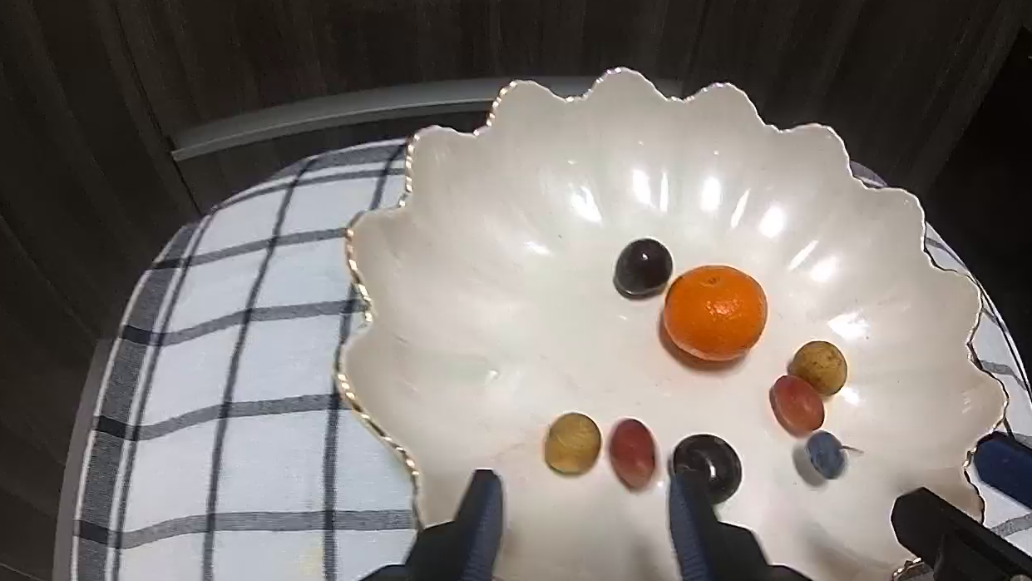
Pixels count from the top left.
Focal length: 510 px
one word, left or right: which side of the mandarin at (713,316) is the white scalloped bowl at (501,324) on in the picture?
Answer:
Left
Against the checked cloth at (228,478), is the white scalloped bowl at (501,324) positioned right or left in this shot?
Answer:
Right
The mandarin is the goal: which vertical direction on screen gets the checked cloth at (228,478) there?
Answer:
Up
